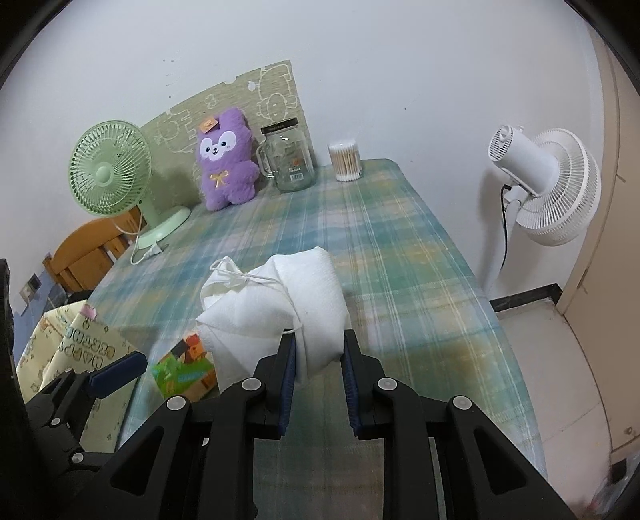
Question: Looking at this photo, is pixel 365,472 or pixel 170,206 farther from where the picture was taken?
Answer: pixel 170,206

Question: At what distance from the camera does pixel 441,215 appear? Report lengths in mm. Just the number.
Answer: 598

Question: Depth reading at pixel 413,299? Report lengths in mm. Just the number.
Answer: 200

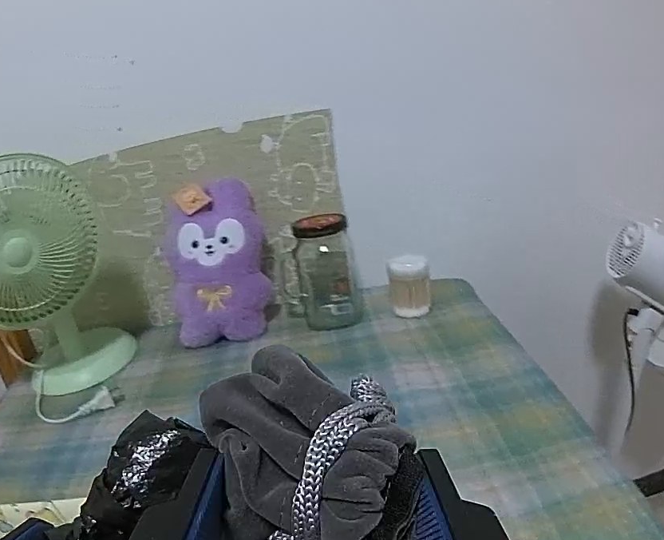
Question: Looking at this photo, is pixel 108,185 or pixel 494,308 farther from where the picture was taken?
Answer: pixel 494,308

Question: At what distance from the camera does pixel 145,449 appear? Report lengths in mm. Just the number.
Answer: 129

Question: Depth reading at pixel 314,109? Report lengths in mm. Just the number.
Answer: 669

